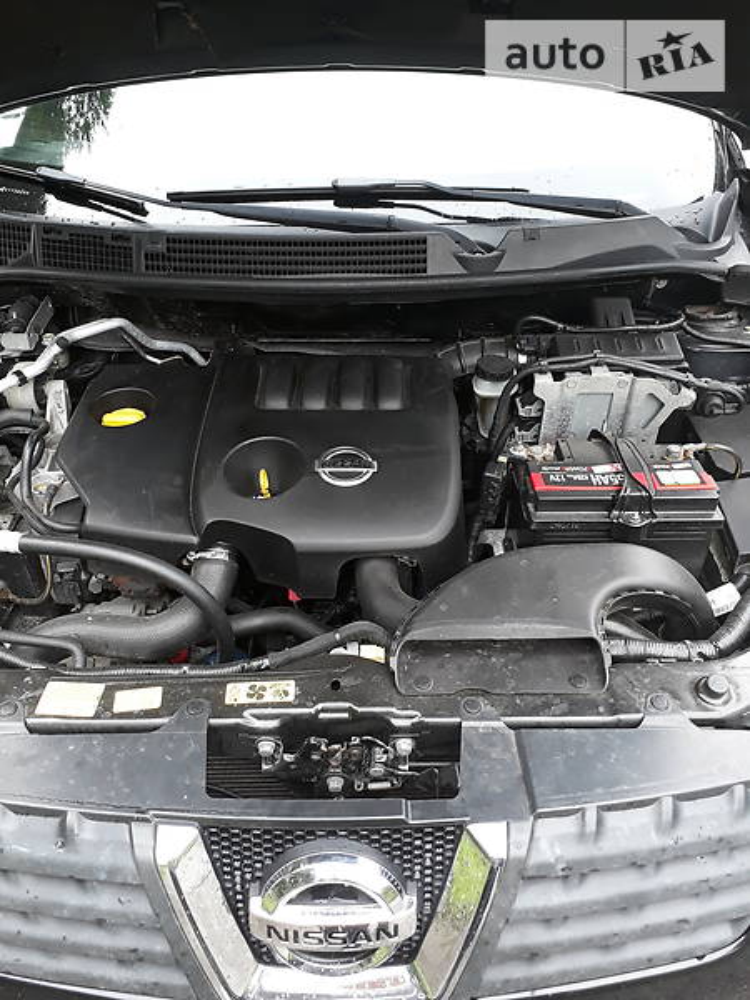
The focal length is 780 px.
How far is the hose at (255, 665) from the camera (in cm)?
78.8
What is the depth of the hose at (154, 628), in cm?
96.5
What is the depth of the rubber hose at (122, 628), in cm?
96.5
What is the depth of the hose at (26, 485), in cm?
110.1
